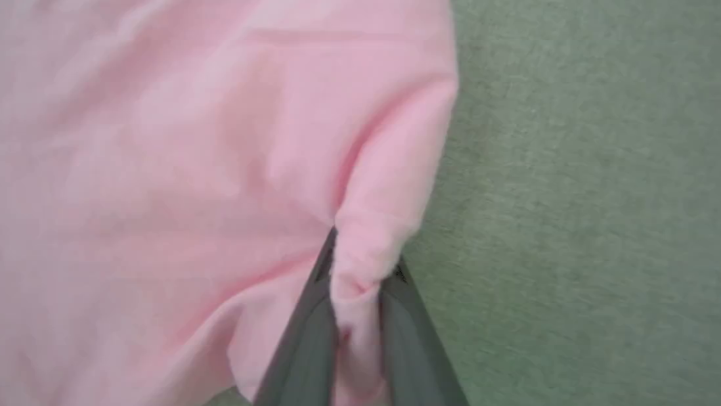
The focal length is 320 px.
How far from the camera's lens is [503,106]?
0.131 m

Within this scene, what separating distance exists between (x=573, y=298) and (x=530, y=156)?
0.182 ft

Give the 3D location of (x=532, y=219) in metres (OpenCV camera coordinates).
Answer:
(0.066, 0.006, 0.124)

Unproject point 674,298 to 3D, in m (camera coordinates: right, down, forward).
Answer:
(0.118, 0.036, 0.118)

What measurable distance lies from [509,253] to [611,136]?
65 mm

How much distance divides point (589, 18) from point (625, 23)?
0.017m

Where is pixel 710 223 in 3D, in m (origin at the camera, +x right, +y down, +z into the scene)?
(0.137, 0.008, 0.121)

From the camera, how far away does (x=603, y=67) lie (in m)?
0.133

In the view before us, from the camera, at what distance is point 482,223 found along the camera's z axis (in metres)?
0.125

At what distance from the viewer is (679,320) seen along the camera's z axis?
117 mm

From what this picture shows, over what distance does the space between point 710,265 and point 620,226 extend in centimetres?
3.8

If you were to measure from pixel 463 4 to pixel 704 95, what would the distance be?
0.366 ft

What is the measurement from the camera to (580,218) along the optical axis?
0.123 m

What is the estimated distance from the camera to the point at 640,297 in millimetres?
119

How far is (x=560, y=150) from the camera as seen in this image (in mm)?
127

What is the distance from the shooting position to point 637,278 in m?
0.120

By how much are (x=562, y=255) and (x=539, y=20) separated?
0.102 m

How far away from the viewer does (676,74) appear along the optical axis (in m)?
0.133
